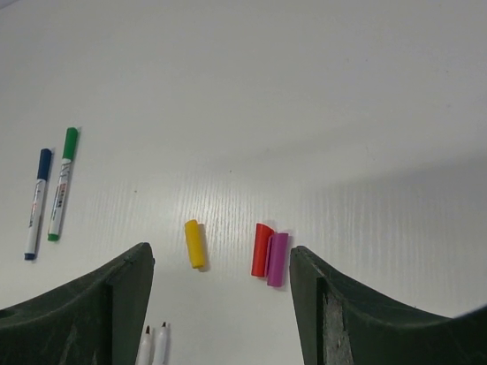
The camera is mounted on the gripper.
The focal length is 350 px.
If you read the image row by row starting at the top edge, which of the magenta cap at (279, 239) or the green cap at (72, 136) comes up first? the green cap
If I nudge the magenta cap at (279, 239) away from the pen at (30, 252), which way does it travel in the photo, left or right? right
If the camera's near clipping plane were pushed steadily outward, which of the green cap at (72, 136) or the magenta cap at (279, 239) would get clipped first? the magenta cap
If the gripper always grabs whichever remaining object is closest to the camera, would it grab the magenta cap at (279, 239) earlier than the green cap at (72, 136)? yes
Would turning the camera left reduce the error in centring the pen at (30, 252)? yes
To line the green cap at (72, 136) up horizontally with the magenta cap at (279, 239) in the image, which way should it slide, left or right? right
